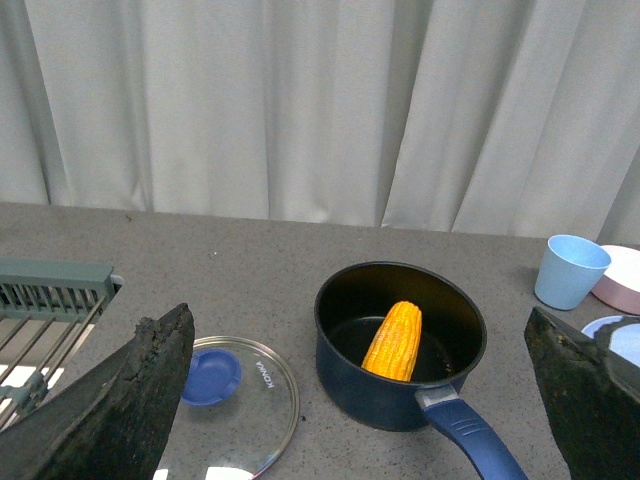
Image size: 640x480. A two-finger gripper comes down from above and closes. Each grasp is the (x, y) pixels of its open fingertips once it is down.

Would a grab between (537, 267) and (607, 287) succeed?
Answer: Yes

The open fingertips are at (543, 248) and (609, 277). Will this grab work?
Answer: Yes

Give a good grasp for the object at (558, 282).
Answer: [[537, 253], [607, 280]]

